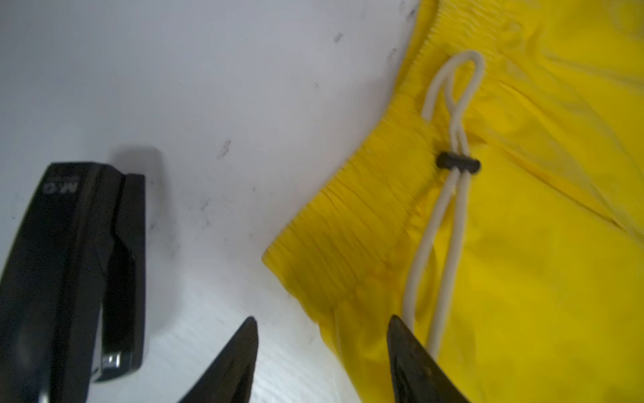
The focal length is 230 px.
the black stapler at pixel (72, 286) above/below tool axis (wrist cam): 1.8 cm up
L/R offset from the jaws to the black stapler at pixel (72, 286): 9.8 cm to the left
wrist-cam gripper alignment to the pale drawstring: 8.6 cm to the right; 3.3 cm up
